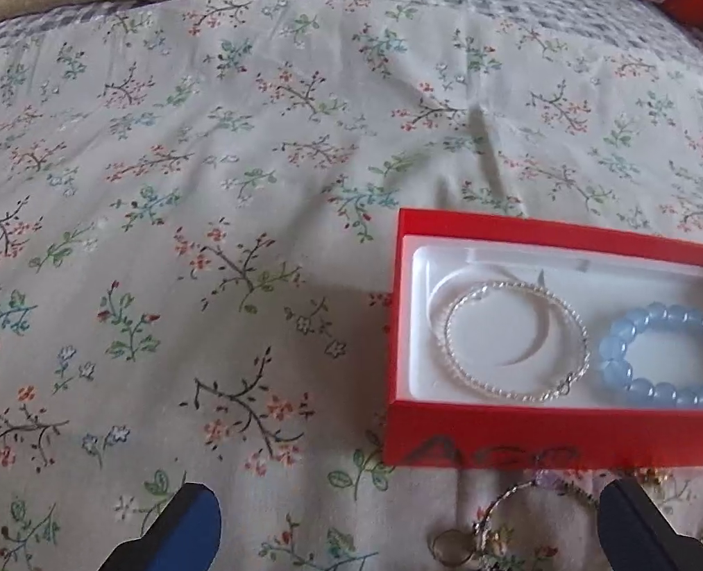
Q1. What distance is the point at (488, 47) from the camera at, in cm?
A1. It's 40.2 cm away.

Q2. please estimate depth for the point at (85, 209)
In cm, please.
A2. The camera is 29.4 cm from the point at (85, 209).

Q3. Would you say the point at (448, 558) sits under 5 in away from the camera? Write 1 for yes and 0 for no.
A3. 0

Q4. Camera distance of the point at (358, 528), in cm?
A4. I'd say 18.3 cm.

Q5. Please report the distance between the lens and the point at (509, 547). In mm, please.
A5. Around 178 mm.

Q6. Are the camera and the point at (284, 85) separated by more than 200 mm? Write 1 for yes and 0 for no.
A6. 1

